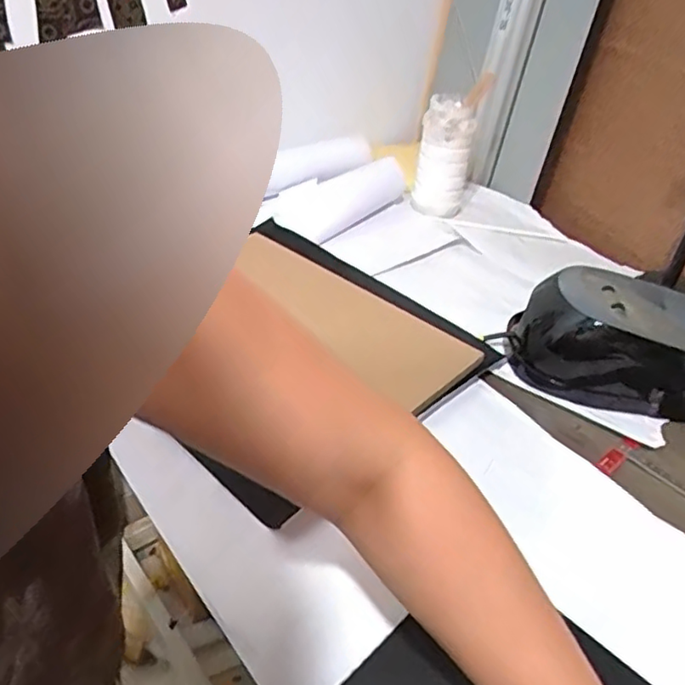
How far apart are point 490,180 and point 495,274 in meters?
0.38

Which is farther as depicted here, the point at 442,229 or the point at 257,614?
the point at 442,229

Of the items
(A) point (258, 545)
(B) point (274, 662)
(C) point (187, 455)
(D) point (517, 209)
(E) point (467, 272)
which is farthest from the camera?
(D) point (517, 209)

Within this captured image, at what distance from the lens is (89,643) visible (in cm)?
25.6

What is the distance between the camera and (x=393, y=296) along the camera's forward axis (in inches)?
29.36

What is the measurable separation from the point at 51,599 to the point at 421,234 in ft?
2.80

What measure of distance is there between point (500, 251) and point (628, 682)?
64.4 cm

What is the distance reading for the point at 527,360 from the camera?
0.68 meters

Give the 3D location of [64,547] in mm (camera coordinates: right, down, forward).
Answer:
(-105, 78, 236)

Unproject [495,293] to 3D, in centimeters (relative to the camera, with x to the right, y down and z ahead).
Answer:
(20.0, -6.4, 81.9)

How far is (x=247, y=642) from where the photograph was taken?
406 mm

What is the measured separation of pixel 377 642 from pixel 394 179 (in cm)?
78.7

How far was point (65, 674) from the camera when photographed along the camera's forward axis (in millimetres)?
249

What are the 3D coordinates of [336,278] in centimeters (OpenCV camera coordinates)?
(-0.8, -7.9, 76.7)

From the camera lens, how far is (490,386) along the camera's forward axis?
0.65m

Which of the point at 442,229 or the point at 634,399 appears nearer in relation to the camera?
the point at 634,399

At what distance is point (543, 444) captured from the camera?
1.989ft

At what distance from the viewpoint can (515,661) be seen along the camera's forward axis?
0.33m

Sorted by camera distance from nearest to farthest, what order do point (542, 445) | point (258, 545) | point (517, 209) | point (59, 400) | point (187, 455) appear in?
1. point (59, 400)
2. point (258, 545)
3. point (187, 455)
4. point (542, 445)
5. point (517, 209)

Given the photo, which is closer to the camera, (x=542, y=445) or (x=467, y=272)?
(x=542, y=445)

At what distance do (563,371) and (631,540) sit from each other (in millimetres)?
180

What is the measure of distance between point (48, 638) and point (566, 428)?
0.50m

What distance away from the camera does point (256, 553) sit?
1.518 feet
